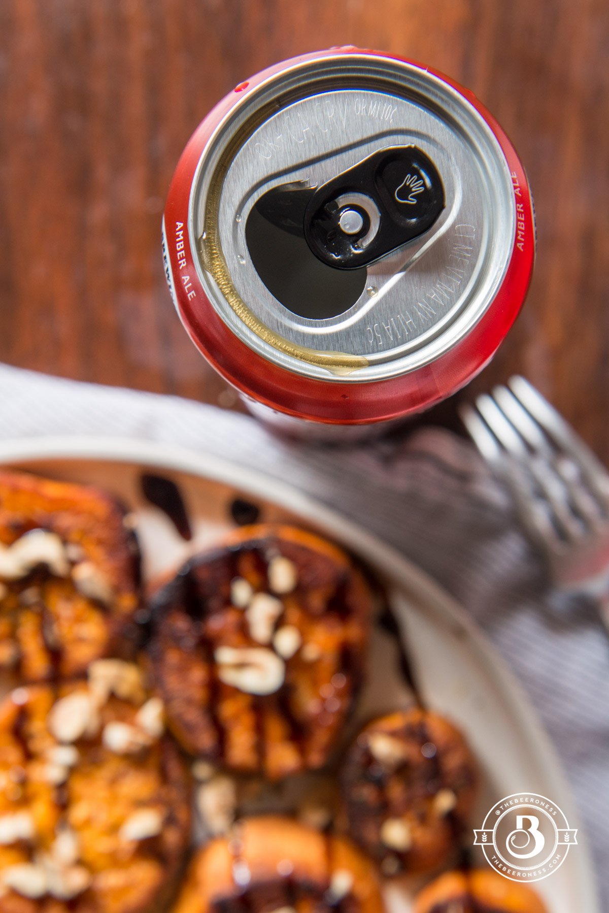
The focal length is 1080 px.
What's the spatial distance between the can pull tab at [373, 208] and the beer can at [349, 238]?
Around 7 mm
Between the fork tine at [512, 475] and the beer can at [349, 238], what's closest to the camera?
The beer can
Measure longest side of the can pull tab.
Around 25 mm
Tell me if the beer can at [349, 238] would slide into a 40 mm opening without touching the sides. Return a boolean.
False
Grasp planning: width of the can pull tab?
Around 16 mm
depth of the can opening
Around 182 mm
